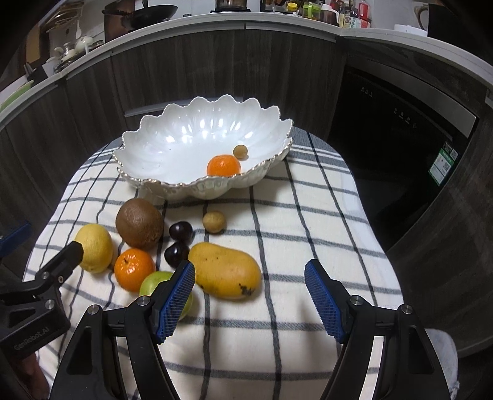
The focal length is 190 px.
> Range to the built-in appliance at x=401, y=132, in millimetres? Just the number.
331
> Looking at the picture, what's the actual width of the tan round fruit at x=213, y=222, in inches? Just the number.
1.1
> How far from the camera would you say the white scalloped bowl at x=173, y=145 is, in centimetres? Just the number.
33.4
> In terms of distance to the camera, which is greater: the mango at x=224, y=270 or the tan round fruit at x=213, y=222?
tan round fruit
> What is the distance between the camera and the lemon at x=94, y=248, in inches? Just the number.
5.9
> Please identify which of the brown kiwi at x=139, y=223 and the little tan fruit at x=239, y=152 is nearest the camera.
brown kiwi
